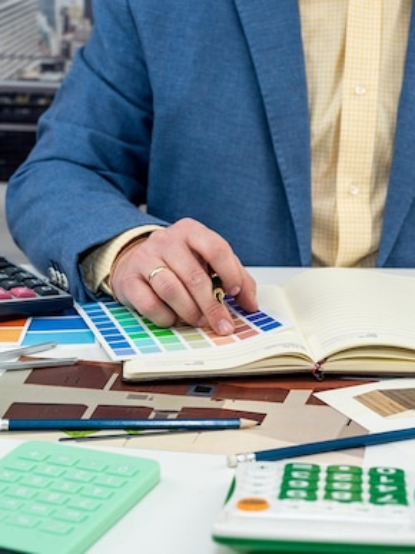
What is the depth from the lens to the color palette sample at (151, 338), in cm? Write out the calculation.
Edge pixels: (88, 328), (284, 326)
Real size across the view: about 17.8 cm
Apparent size = sqrt((284 - 88)^2 + (328 - 326)^2) = 196 px
Focal length: about 980 px
Depth = focal length * real size / apparent size = 980 * 17.8 / 196 = 89.0 cm
